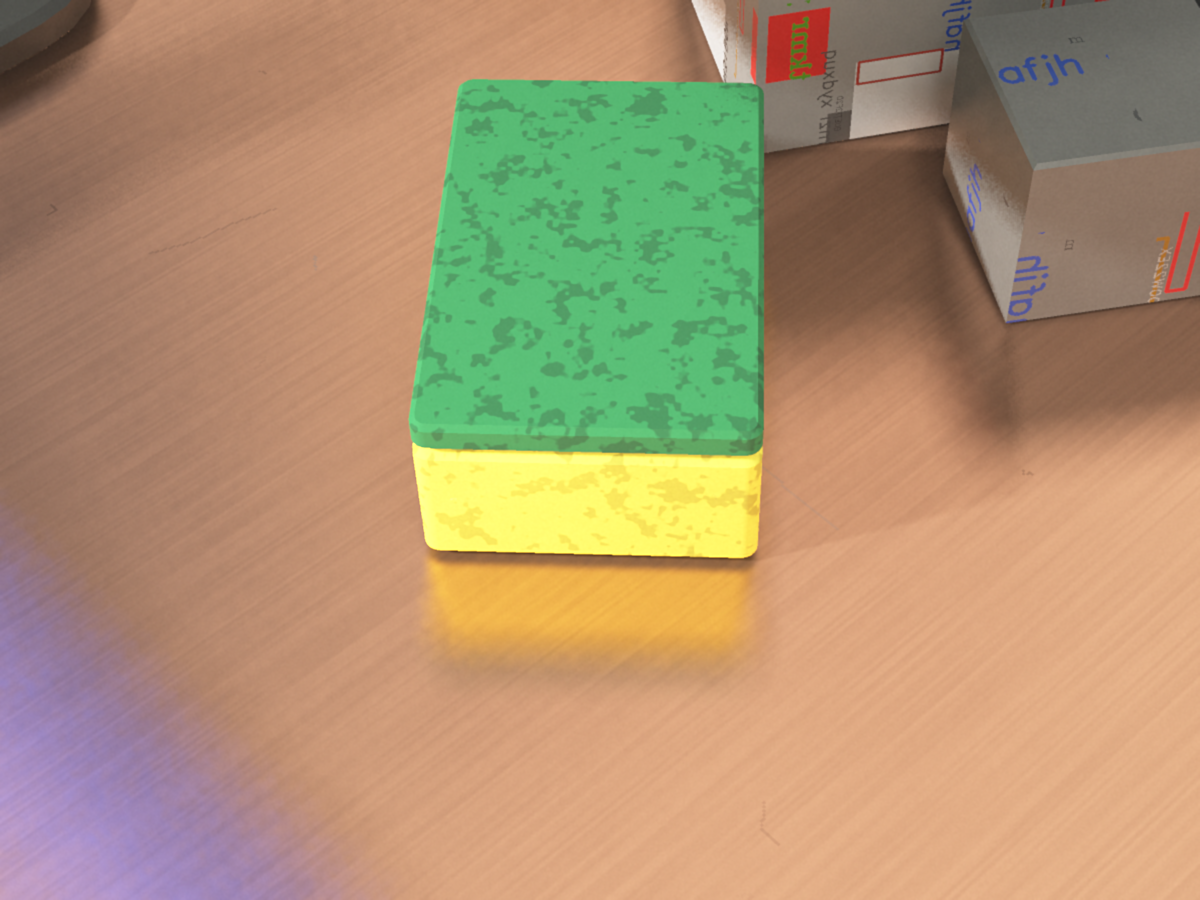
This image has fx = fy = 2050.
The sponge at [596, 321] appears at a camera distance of 0.344 meters.
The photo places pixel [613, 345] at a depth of 0.340 meters.
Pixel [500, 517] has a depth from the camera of 0.346 meters.
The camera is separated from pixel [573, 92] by 0.382 meters.
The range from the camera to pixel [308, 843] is 0.319 meters.
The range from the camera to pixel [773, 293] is 0.394 meters.
